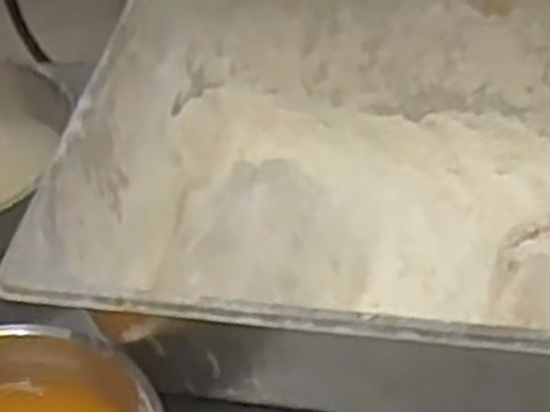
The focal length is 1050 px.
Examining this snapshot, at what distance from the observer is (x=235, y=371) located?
66.8cm

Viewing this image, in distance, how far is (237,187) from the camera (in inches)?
27.63

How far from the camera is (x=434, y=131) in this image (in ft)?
2.805

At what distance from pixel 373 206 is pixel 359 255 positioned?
5.2cm

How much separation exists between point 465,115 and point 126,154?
0.901 feet

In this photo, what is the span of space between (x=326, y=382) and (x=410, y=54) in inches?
10.99

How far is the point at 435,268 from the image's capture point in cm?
77.2

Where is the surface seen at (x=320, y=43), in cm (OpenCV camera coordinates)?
(3.5, -12.4, 82.6)

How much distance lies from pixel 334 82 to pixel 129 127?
175mm

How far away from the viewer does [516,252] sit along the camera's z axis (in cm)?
74.5

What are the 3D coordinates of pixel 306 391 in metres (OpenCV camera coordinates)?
(0.021, 0.121, 0.676)

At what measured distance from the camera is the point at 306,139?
87.8 cm

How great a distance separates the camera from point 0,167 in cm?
85.8

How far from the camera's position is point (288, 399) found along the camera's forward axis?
690 mm

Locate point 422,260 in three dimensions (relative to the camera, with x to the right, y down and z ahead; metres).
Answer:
(0.110, 0.041, 0.779)

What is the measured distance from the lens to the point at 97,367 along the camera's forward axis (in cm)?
66.4

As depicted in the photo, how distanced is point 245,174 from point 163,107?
140 mm
